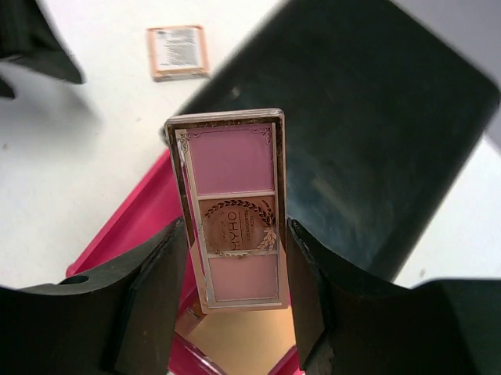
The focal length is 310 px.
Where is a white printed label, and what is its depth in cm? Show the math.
Position in the image: (178, 51)
Opposite edges: (156, 50), (199, 47)
Size in the image = √((199 − 156)² + (50 − 47)²) = 43 px
Real size ≈ 5.6 cm
Distance = focal length × real size ÷ size in the image = 310 × 5.6 ÷ 43 = 40.4 cm
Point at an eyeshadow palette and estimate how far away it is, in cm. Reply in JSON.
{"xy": [228, 154], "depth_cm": 13.2}
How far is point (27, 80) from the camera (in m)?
0.37
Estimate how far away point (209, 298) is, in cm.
16.3
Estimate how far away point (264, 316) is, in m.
0.23
